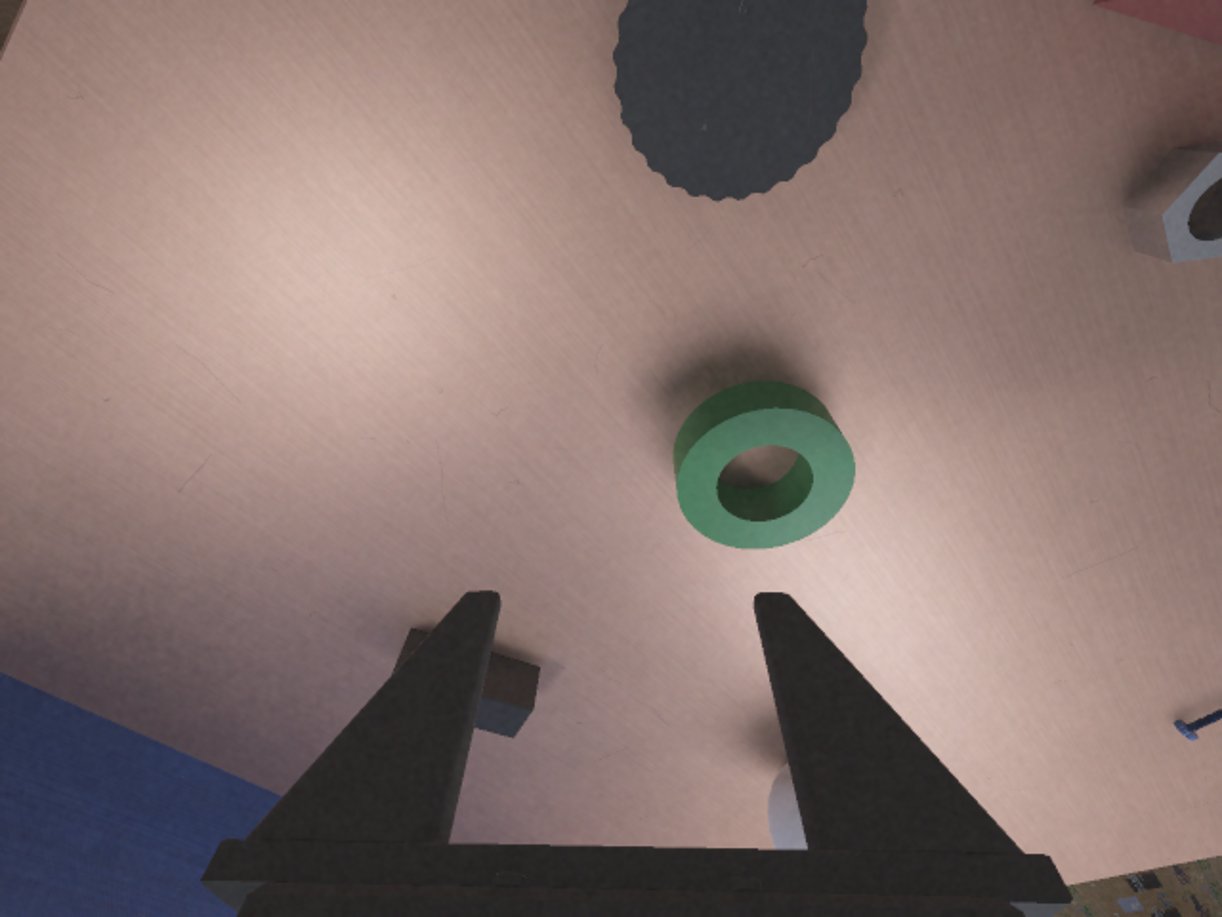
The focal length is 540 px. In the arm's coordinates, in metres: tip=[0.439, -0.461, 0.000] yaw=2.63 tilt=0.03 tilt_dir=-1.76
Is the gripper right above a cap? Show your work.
Cap: pixel (736, 86)
Spot straight below the gripper: (627, 437)
Gap right in the picture ≈ 0.024 m
Gap up in the picture ≈ 0.104 m
Picture right, in the arm's axes = (cos(yaw), sin(yaw)) = (cos(2.63), sin(2.63)) = (-0.872, 0.490)
Picture up, in the arm's axes = (-sin(yaw), cos(yaw)) = (-0.490, -0.872)
Move = gap right * picture right + gap up * picture up = 0.024 * (-0.872, 0.490) + 0.104 * (-0.490, -0.872) = (-0.072, -0.079) m
Target = tip + move = (0.439, -0.461) + (-0.072, -0.079) = (0.367, -0.540) m
Length of the move = sqrt((-0.072)^2 + (-0.079)^2) = 0.107 m
Lined up (within 0.02 m)? 0.107 >= 0.02, so no
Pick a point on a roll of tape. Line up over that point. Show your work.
Roll of tape: pixel (778, 501)
Spot straight below the gripper: (627, 437)
Gap right in the picture ≈ 0.054 m
Gap up in the picture ≈ -0.020 m
Picture right, in the arm's axes = (cos(yaw), sin(yaw)) = (cos(2.63), sin(2.63)) = (-0.872, 0.490)
Picture up, in the arm's axes = (-sin(yaw), cos(yaw)) = (-0.490, -0.872)
Move = gap right * picture right + gap up * picture up = 0.054 * (-0.872, 0.490) + (-0.020) * (-0.490, -0.872) = (-0.037, 0.044) m
Target = tip + move = (0.439, -0.461) + (-0.037, 0.044) = (0.402, -0.417) m
Length of the move = sqrt((-0.037)^2 + 0.044^2) = 0.057 m
Lined up before the move (within 0.02 m)? 0.057 >= 0.02, so no
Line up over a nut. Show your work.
Nut: pixel (1171, 205)
Spot straight below the gripper: (627, 437)
Gap right in the picture ≈ 0.136 m
Gap up in the picture ≈ 0.077 m
Picture right, in the arm's axes = (cos(yaw), sin(yaw)) = (cos(2.63), sin(2.63)) = (-0.872, 0.490)
Picture up, in the arm's axes = (-sin(yaw), cos(yaw)) = (-0.490, -0.872)
Move = gap right * picture right + gap up * picture up = 0.136 * (-0.872, 0.490) + 0.077 * (-0.490, -0.872) = (-0.156, -0.001) m
Target = tip + move = (0.439, -0.461) + (-0.156, -0.001) = (0.283, -0.462) m
Length of the move = sqrt((-0.156)^2 + (-0.001)^2) = 0.156 m
Lined up before the move (within 0.02 m)? 0.156 >= 0.02, so no
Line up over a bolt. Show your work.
Bolt: pixel (1198, 725)
Spot straight below the gripper: (627, 437)
Gap right in the picture ≈ 0.290 m
Gap up in the picture ≈ -0.167 m
Picture right, in the arm's axes = (cos(yaw), sin(yaw)) = (cos(2.63), sin(2.63)) = (-0.872, 0.490)
Picture up, in the arm's axes = (-sin(yaw), cos(yaw)) = (-0.490, -0.872)
Move = gap right * picture right + gap up * picture up = 0.290 * (-0.872, 0.490) + (-0.167) * (-0.490, -0.872) = (-0.171, 0.288) m
Target = tip + move = (0.439, -0.461) + (-0.171, 0.288) = (0.268, -0.173) m
Length of the move = sqrt((-0.171)^2 + 0.288^2) = 0.335 m
Lined up before the move (within 0.02 m)? 0.335 >= 0.02, so no
